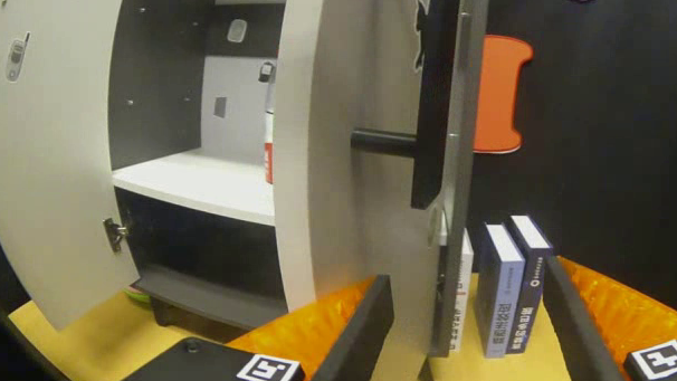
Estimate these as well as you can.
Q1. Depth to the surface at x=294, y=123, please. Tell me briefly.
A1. 12.1 centimetres, roughly.

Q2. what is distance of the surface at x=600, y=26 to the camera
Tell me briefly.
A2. Close to 62.7 centimetres.

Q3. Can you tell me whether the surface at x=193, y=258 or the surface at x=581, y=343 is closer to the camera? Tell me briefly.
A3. It's the surface at x=581, y=343.

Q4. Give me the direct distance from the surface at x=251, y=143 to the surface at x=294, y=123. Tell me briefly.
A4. Around 62.5 centimetres.

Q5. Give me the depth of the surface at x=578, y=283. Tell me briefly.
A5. The surface at x=578, y=283 sits about 11.0 centimetres away.

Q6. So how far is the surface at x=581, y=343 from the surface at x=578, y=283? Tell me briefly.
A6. It comes to 3.7 centimetres.

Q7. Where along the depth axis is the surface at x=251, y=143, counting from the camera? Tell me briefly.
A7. Looks like 71.9 centimetres.

